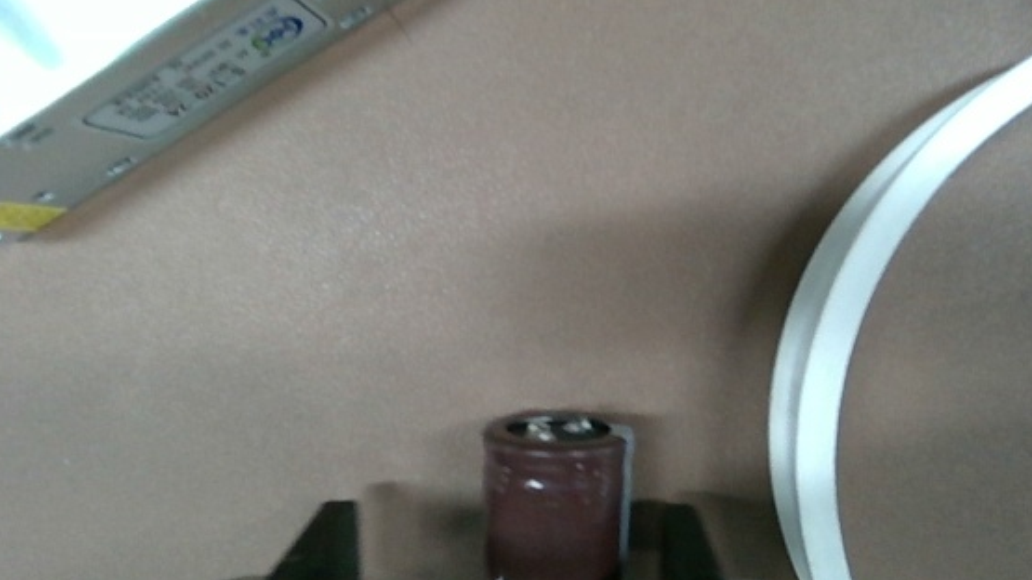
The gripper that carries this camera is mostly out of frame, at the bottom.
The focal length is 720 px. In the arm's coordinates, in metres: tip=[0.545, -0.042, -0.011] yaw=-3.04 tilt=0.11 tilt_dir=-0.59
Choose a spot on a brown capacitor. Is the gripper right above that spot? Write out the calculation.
Brown capacitor: at (551, 549)
Where the gripper would land: (507, 559)
Offset right in the picture ≈ 0.014 m
Offset up in the picture ≈ 0.016 m
Picture right, in the arm's axes = (cos(yaw), sin(yaw)) = (cos(-3.04), sin(-3.04)) = (-0.995, -0.101)
Picture up, in the arm's axes = (-sin(yaw), cos(yaw)) = (0.101, -0.995)
Move = offset right * picture right + offset up * picture up = 0.014 * (-0.995, -0.101) + 0.016 * (0.101, -0.995) = (-0.012, -0.017) m
Goal = tip + move = (0.545, -0.042) + (-0.012, -0.017) = (0.533, -0.059) m
Length of the move = sqrt((-0.012)^2 + (-0.017)^2) = 0.021 m
Lined up (within 0.02 m)? 0.021 >= 0.02, so no
